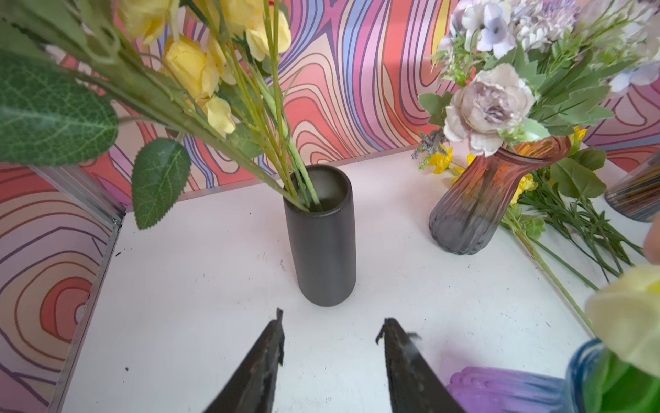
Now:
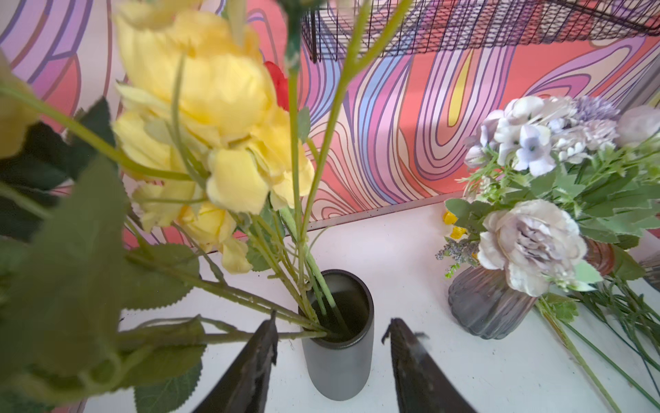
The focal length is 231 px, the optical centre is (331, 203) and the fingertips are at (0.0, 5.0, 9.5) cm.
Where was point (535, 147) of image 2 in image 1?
[498, 28]
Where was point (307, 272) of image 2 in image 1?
[290, 159]
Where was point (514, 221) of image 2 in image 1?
[474, 85]
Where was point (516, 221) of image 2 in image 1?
[475, 84]
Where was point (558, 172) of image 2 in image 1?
[517, 52]
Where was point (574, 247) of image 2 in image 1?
[524, 99]
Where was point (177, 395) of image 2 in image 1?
[170, 195]
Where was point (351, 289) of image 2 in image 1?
[334, 191]
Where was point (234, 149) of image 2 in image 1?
out of view
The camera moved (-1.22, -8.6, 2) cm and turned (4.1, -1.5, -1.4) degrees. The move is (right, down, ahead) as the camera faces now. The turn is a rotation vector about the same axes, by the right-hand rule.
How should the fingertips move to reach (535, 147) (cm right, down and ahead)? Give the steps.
In image 1: (498, 28)
Lens distortion: small
Without the rotation = (498, 28) rotated by (-4.1, 1.5, 1.4) degrees = (503, 54)
Shift in y = 54 − 147 = -93 px
Pixels from centre = 54 − 203 = -149 px
Depth = (focal length × move down − pixels from centre × move ahead) / shift = (231 × (-8.6) − (-149) × 2) / (-93) = (-1986.6 − (-298)) / (-93) = -1688.6 / (-93) = 18.2 cm
Right of the camera ≈ 16.1 cm
Down from the camera ≈ -4.1 cm
From the fingertips = (right, down, depth) − fingertips = (16.1, -4.1, 18.2) − (0.0, 5.0, 9.5) = (16.1, -9.1, 8.7) cm
Between the fingers? no
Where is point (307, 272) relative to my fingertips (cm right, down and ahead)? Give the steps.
In image 1: (290, 159)
Lens distortion: small, but non-square pixels can throw off triangulation
Depth by eye ≈ 22.0 cm
Right of the camera ≈ -2.2 cm
Down from the camera ≈ 6.2 cm
From the fingertips = (right, down, depth) − fingertips = (-2.2, 6.2, 22.0) − (0.0, 5.0, 9.5) = (-2.2, 1.2, 12.5) cm
Between the fingers? no
